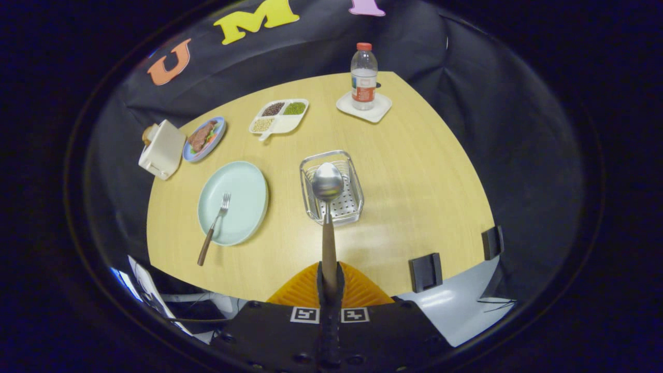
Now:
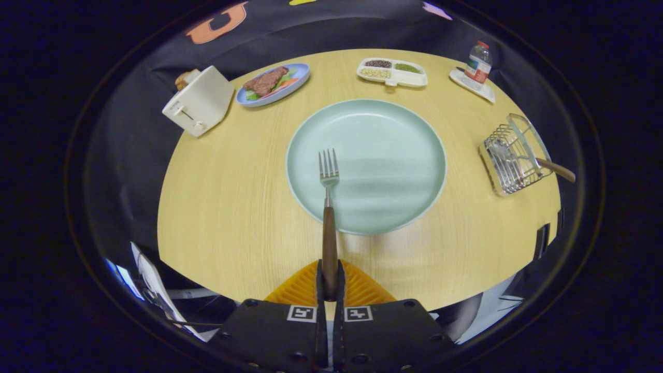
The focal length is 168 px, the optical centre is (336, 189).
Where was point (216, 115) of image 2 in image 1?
[173, 166]
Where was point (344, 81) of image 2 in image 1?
[243, 134]
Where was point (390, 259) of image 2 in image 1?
[241, 262]
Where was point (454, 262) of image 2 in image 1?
[278, 272]
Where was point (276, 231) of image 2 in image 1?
[200, 243]
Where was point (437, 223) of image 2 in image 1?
[265, 244]
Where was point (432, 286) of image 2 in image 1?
[267, 285]
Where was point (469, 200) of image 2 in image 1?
[291, 231]
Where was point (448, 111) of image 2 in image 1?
[305, 152]
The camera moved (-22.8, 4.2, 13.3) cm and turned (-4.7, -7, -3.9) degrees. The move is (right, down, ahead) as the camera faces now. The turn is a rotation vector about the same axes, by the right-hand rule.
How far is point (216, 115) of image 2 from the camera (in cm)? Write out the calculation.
Same point in image 1: (173, 166)
Lens distortion: too large to triangulate
Depth by eye ~ 28.3 cm
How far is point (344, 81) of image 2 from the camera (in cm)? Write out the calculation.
Same point in image 1: (243, 134)
Lens distortion: too large to triangulate
Depth by eye ~ 29.7 cm
